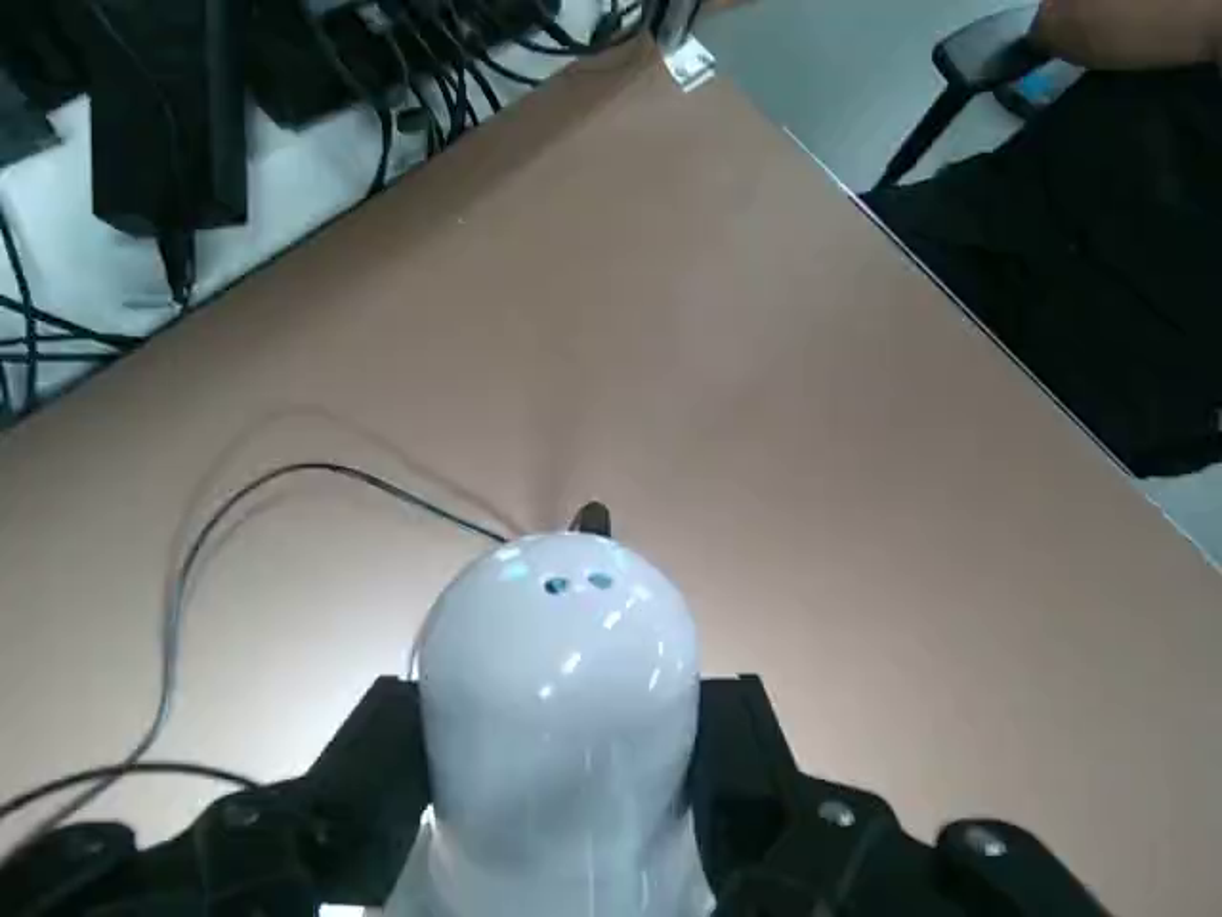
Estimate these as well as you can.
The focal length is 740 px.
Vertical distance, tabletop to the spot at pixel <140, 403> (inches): 0
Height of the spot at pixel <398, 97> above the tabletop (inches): 1
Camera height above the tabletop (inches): 19
